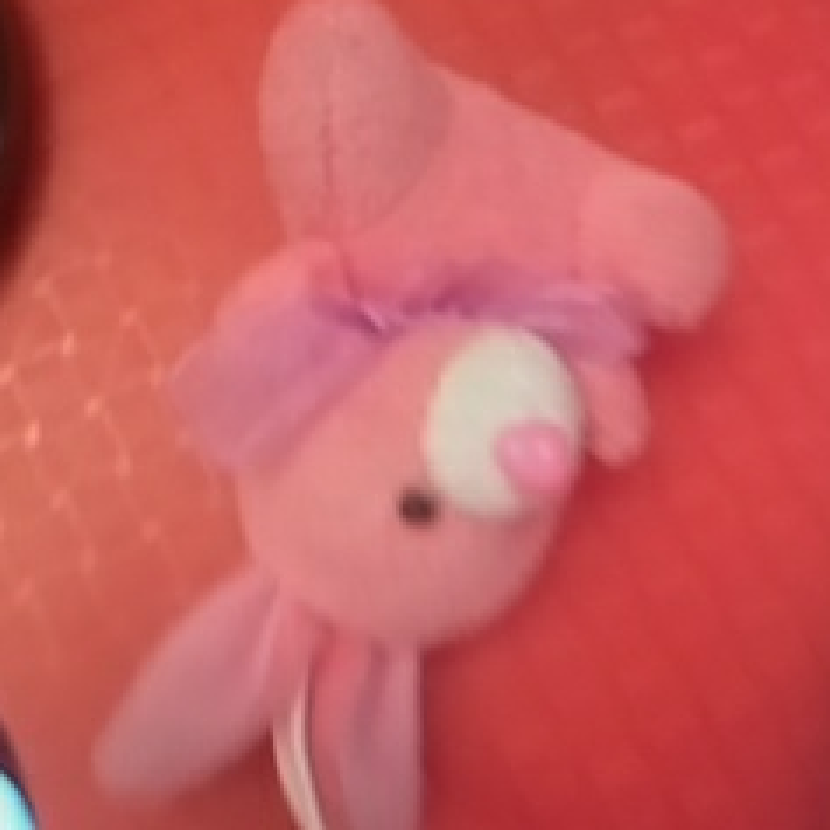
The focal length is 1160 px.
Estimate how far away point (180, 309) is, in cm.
14.4
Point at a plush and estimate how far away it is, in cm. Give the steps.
Position in the image: (411, 379)
Opposite edges: (146, 797), (531, 110)
Size in pixels = sqrt((531 - 146)^2 + (797 - 110)^2) = 788 px
Actual size ≈ 8.4 cm
Depth = focal length * actual size / size in pixels = 1160 * 8.4 / 788 = 12.4 cm
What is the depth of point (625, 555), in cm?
14.3
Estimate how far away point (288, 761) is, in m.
0.12
